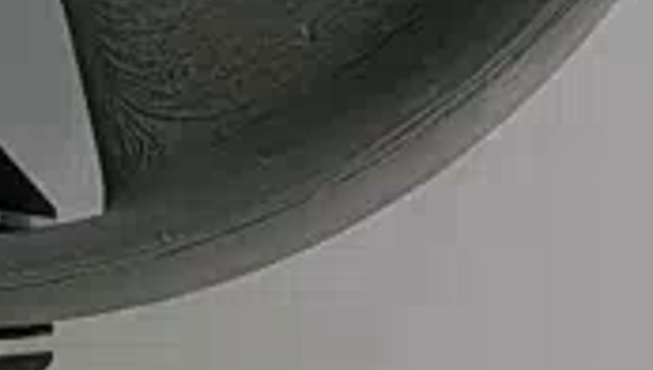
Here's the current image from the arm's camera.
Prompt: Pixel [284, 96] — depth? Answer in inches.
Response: 5.7 inches.

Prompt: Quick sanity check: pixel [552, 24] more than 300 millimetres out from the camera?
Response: No.

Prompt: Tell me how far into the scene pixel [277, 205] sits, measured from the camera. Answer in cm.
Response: 12.2 centimetres.

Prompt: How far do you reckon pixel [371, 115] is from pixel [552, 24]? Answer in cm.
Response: 3.0 centimetres.

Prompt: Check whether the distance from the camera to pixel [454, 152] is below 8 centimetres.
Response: No.

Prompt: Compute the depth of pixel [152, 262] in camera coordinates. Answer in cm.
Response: 12.3 centimetres.

